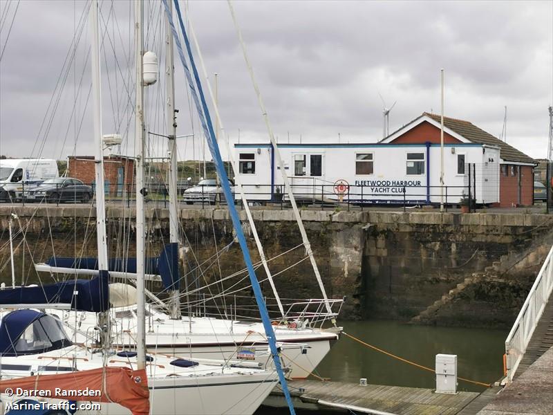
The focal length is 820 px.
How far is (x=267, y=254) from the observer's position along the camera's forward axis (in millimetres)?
28781

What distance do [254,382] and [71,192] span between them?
27.4m

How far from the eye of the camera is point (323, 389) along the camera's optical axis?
17844 millimetres

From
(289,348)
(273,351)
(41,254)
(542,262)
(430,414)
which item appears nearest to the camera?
(273,351)

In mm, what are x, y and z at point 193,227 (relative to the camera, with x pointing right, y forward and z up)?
(-3033, 30234, -723)

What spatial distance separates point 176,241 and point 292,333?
3418 millimetres

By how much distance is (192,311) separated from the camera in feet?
89.1

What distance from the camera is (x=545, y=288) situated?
1842 cm

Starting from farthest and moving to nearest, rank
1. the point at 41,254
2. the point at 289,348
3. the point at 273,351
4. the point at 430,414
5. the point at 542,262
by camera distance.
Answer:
the point at 41,254, the point at 542,262, the point at 289,348, the point at 430,414, the point at 273,351

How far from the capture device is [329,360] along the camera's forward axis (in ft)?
76.8

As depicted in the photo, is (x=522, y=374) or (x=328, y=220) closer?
(x=522, y=374)

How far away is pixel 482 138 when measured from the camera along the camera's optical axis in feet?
117

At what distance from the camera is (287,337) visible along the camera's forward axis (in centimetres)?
1877

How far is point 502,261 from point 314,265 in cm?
876

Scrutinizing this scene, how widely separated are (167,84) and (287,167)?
14.4 metres

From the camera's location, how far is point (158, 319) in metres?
19.7

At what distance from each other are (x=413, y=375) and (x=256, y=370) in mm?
7749

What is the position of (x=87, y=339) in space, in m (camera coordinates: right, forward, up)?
(-3.71, 16.17, -2.60)

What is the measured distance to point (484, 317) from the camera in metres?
26.4

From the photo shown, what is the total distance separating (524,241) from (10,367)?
17.4m

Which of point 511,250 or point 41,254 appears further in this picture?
point 41,254

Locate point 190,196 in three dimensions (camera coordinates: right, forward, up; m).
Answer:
(-3.98, 38.03, 0.53)
